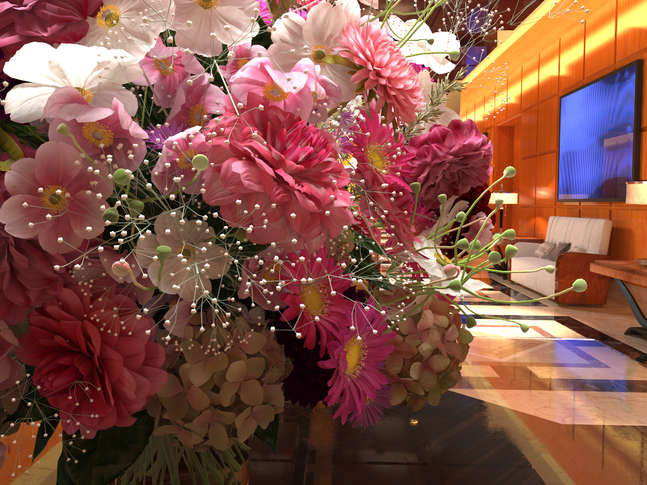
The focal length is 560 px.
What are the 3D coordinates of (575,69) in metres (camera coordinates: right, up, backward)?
(3.30, 1.98, -7.34)

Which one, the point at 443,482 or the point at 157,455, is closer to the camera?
the point at 157,455

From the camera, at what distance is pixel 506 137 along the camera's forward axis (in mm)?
11047

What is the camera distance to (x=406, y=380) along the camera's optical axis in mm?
499

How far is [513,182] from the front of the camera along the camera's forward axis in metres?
11.0

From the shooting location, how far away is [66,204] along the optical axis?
0.33m

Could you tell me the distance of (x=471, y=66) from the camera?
29.3ft

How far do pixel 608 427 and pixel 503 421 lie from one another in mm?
147

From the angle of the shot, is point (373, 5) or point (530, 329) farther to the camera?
point (530, 329)

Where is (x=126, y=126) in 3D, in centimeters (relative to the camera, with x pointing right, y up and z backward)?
(-11, 5, -32)

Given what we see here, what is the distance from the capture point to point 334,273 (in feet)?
1.50

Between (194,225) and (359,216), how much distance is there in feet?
1.44

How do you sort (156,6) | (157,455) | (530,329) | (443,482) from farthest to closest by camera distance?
(530,329), (443,482), (157,455), (156,6)

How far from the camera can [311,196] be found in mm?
353

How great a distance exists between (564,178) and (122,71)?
791 centimetres

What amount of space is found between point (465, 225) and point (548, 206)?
839cm

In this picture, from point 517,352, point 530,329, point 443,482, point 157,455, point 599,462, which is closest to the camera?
point 157,455

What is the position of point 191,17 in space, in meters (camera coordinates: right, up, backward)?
(-0.09, 0.14, -0.39)

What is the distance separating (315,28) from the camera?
1.41ft

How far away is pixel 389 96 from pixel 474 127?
138 millimetres

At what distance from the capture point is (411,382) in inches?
19.6

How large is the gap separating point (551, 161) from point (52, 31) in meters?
8.51

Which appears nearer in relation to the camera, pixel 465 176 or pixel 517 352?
pixel 465 176
